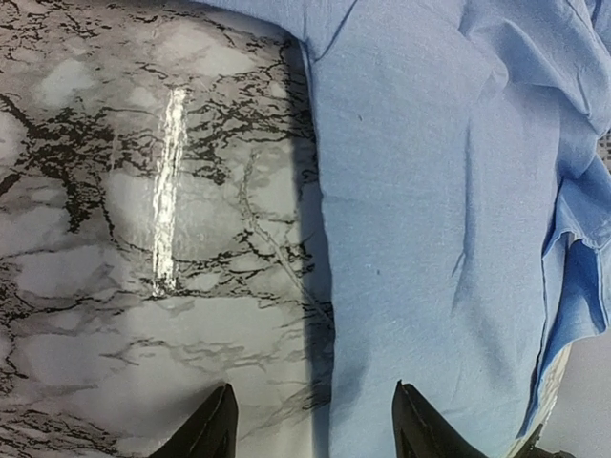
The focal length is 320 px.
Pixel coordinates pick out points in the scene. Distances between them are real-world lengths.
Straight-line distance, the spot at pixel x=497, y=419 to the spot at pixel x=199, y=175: 36.1 centimeters.
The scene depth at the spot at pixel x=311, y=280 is 10.9 centimeters.
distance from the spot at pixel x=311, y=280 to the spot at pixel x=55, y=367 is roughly 8.6 centimeters
